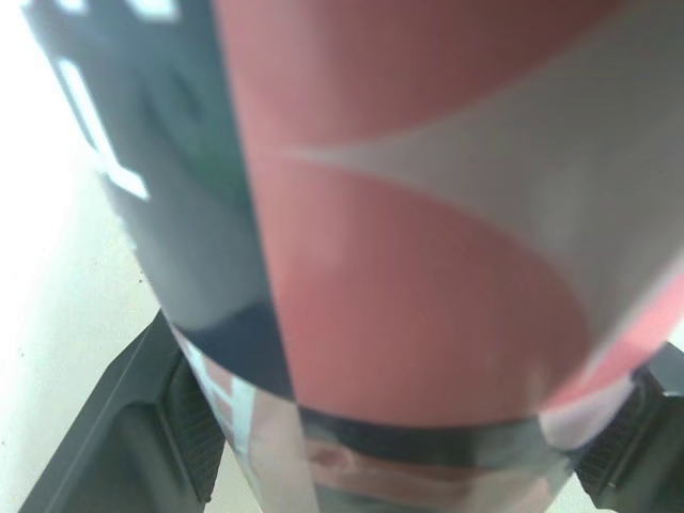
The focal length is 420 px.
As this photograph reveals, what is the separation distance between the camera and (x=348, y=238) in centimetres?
4.4

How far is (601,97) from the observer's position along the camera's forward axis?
3.8 cm

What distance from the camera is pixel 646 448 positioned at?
6.1cm

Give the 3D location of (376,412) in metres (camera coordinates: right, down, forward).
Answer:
(0.005, 0.021, 0.056)

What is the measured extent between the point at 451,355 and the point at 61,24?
0.186 feet

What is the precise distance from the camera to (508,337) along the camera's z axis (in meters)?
0.05

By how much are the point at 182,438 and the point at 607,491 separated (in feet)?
0.22

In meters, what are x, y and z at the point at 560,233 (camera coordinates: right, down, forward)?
(0.022, -0.002, 0.043)

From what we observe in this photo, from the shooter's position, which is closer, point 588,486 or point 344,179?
point 344,179

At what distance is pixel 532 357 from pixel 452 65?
0.04 meters

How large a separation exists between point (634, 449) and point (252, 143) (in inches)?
2.71

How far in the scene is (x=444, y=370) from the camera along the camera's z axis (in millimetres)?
52

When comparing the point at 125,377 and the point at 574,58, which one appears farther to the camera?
the point at 125,377

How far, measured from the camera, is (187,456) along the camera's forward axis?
6.5 cm

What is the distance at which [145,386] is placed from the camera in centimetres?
6.0

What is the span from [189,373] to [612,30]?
65 mm

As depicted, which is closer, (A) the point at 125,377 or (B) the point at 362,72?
(B) the point at 362,72

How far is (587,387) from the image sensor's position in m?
0.06

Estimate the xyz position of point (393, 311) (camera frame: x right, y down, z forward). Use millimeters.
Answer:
(6, 6, 47)

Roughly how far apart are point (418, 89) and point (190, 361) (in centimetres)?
4.8

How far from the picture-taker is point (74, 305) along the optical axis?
11.3cm
